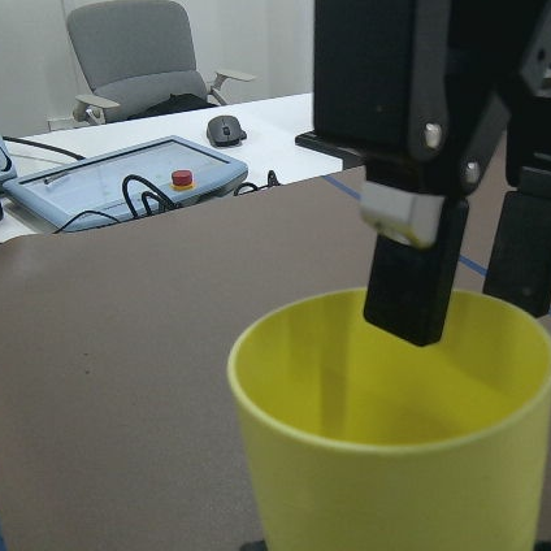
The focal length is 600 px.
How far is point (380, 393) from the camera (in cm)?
17.0
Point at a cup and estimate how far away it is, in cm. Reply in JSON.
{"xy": [390, 447], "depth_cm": 11.0}
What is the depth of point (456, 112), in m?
0.149
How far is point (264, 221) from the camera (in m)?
0.619
